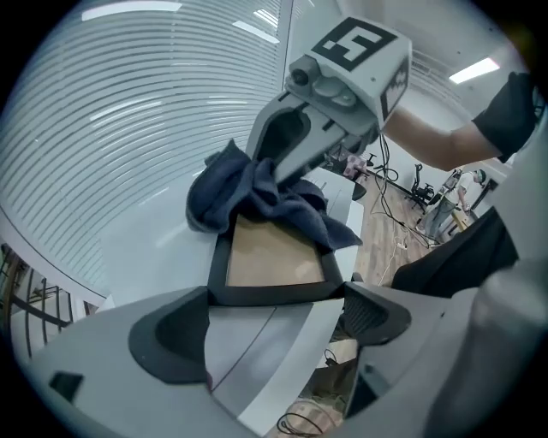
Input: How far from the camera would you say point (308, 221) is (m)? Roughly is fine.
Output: It's roughly 0.13 meters from the lens.
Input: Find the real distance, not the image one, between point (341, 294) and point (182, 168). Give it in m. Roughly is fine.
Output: 0.51 meters or so.
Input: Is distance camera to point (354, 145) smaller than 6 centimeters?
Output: no
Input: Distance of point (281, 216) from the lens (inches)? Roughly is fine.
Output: Looks like 5 inches.
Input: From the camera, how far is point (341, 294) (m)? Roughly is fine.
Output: Roughly 0.10 meters.
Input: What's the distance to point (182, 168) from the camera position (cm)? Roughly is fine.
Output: It's about 36 centimeters away.
